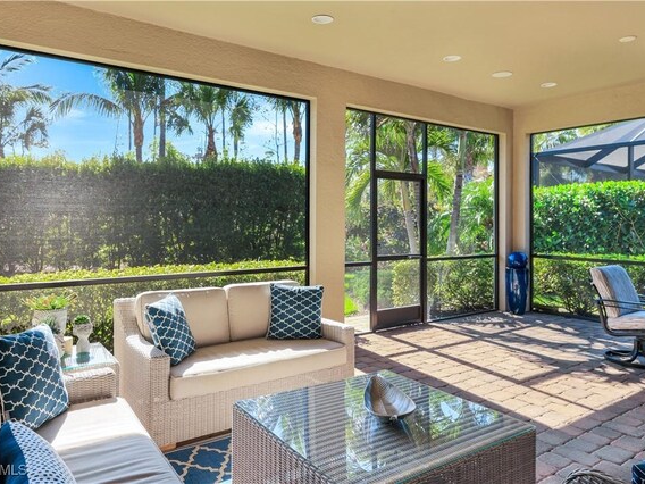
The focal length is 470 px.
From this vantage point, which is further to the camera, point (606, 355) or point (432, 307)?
point (432, 307)

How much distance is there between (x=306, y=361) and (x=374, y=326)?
2806 millimetres

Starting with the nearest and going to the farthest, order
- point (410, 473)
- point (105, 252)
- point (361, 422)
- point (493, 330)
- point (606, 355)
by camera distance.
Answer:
1. point (410, 473)
2. point (361, 422)
3. point (105, 252)
4. point (606, 355)
5. point (493, 330)

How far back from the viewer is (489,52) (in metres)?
5.02

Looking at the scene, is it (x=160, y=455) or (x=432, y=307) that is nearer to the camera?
(x=160, y=455)

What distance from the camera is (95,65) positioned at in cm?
411

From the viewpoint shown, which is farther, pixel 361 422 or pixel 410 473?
pixel 361 422

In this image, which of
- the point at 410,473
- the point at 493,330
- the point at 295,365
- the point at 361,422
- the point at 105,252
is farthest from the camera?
the point at 493,330

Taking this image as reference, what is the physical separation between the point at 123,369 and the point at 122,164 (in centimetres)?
186

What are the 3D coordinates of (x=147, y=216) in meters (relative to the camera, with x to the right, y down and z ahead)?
(-1.65, -0.24, 4.37)

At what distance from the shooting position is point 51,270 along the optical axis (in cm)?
391

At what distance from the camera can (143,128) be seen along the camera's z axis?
4359 mm

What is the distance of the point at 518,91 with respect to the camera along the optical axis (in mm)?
6621

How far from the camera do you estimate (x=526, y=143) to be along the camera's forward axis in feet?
24.9

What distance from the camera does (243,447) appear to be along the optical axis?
225cm

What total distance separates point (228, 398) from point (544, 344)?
4039 millimetres

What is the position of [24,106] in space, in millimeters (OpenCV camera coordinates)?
(-2423, -1103, 3758)

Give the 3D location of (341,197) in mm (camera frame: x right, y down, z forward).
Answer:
(222, -536, 5604)

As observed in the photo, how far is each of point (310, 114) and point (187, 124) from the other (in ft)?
4.83

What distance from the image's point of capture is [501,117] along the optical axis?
7.51m

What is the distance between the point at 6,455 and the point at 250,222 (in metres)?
3.71

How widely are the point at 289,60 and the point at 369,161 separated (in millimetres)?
1724

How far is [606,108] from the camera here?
6.57m
